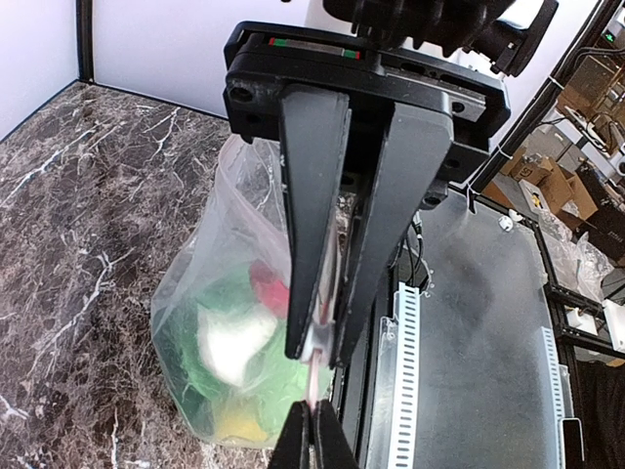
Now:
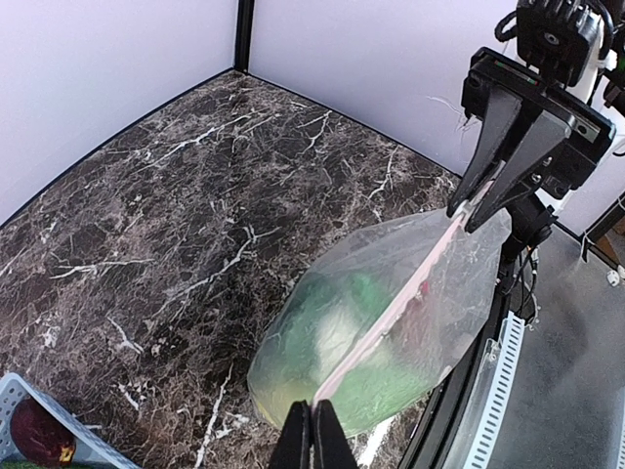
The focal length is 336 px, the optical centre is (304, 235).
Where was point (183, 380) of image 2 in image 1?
[74, 437]
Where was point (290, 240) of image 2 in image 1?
[147, 260]
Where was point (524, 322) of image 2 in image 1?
[419, 290]
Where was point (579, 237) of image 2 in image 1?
[463, 190]
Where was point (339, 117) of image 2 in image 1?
[188, 113]
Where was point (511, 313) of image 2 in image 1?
[402, 284]
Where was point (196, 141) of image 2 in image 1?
[41, 169]
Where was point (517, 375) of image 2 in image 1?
[422, 347]
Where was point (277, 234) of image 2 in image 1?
[133, 255]
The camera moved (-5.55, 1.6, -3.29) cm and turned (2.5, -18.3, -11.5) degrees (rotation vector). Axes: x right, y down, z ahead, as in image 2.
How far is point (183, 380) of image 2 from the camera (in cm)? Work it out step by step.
Match in image 1: (74, 437)
Lens distortion: too large to triangulate
Depth by eye ≈ 35.7 cm
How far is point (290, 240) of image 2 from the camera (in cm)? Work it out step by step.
Match in image 1: (147, 260)
Lens distortion: too large to triangulate
Depth by eye ≈ 50.2 cm
